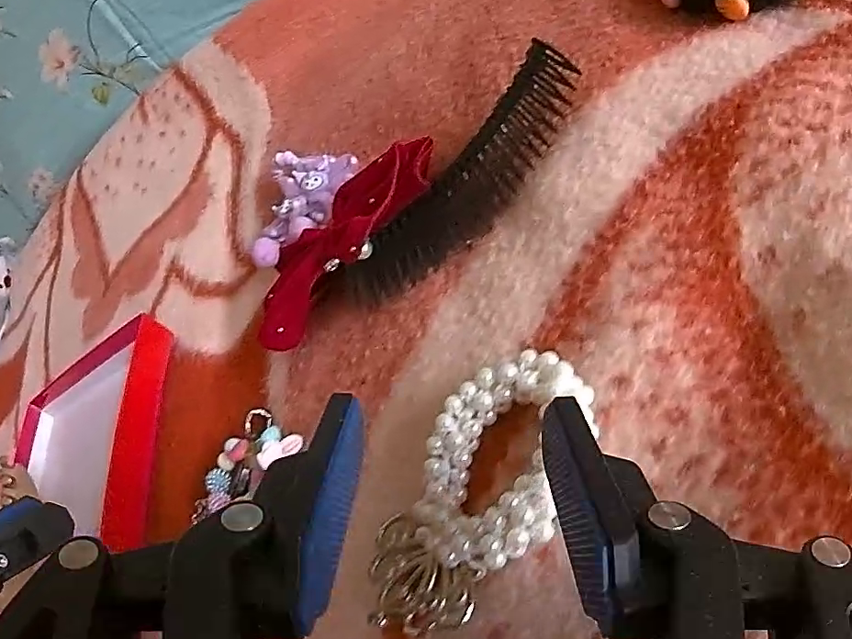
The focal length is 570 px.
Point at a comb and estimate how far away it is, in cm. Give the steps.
Location: (487, 174)
Edges: (372, 303), (571, 61)
Size in pixels = √((571 − 372)² + (303 − 61)²) = 313 px
True size ≈ 12.9 cm
Distance = focal length × true size ÷ size in pixels = 570 × 12.9 ÷ 313 = 23.5 cm
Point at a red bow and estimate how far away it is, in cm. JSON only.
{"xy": [395, 178], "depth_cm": 24.3}
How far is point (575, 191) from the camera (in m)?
0.196
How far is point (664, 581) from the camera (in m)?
0.067
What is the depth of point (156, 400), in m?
0.315
